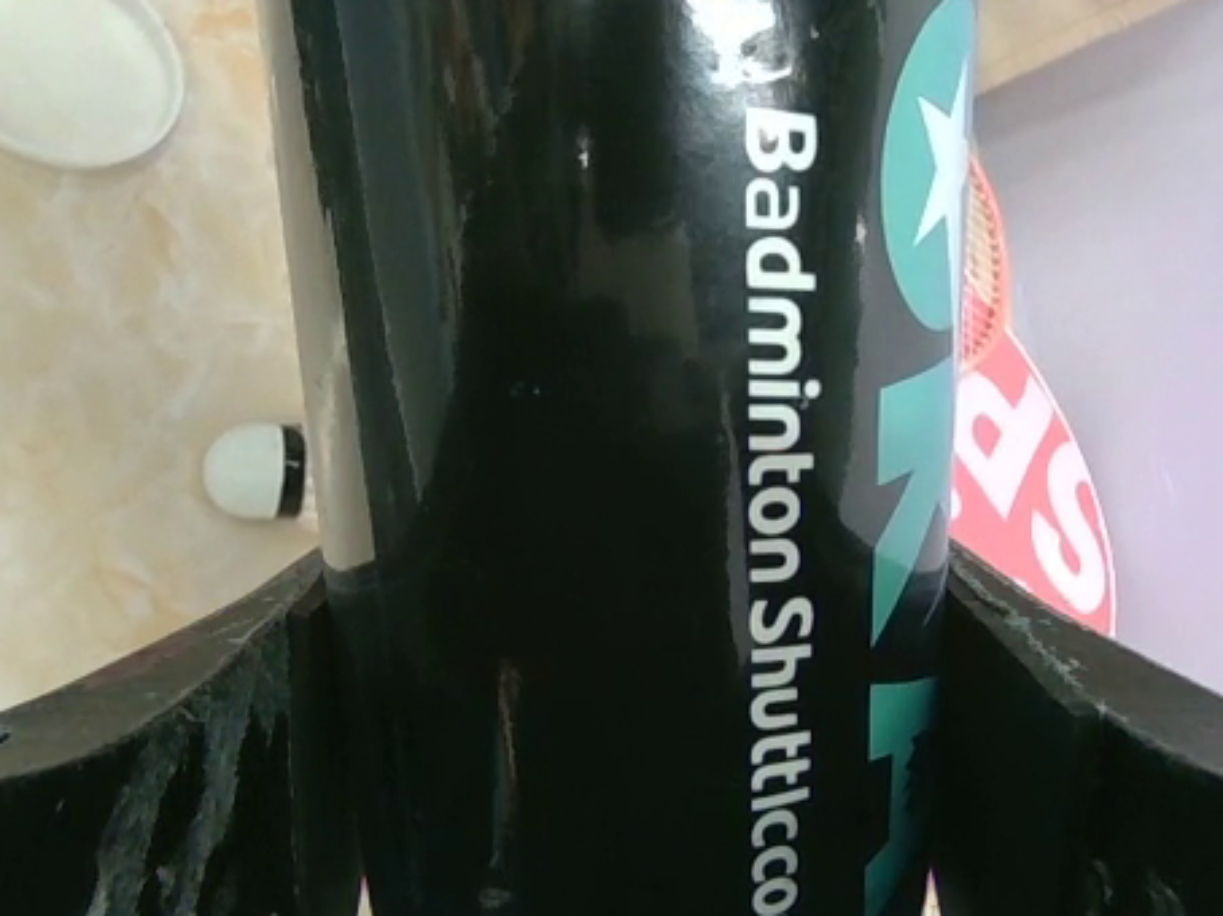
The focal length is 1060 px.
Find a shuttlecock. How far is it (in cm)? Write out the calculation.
Pixel: (249, 472)
Opposite edges: (254, 424), (254, 521)
Size in pixels = 521 - 424 = 97 px
Actual size ≈ 2.7 cm
Depth = focal length * actual size / size in pixels = 1060 * 2.7 / 97 = 29.5 cm
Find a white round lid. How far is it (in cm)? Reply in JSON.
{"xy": [52, 49], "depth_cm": 29.2}
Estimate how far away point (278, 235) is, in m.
0.329
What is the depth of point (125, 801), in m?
0.071
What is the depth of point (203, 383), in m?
0.302
